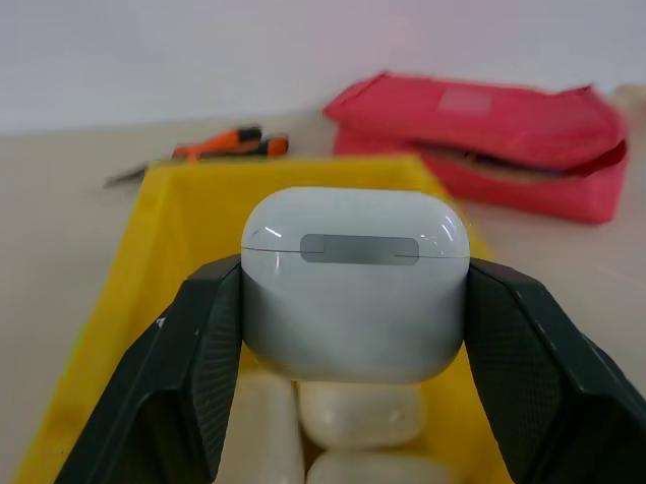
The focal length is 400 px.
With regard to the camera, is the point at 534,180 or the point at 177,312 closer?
the point at 177,312

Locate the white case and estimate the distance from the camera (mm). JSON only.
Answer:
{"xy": [354, 284], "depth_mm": 85}

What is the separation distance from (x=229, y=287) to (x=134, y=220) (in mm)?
108

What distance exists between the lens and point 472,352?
0.089 meters

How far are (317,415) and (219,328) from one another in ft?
0.292

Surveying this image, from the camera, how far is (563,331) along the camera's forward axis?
62 mm

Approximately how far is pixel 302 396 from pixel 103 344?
7.5 cm

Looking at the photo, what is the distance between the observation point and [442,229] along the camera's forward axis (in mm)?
85

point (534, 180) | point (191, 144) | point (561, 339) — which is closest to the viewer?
point (561, 339)

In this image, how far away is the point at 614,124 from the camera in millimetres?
316

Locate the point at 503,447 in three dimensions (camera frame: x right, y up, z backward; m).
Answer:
(0.033, -0.037, -0.072)

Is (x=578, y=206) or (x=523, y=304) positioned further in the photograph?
(x=578, y=206)

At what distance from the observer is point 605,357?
0.061 m

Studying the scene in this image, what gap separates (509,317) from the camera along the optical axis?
7.2cm

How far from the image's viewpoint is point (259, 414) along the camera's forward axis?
6.14 inches

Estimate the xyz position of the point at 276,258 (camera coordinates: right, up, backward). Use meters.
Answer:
(-0.010, -0.004, -0.086)

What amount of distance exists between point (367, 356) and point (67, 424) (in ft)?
0.248

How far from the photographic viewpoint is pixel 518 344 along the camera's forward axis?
2.67 inches
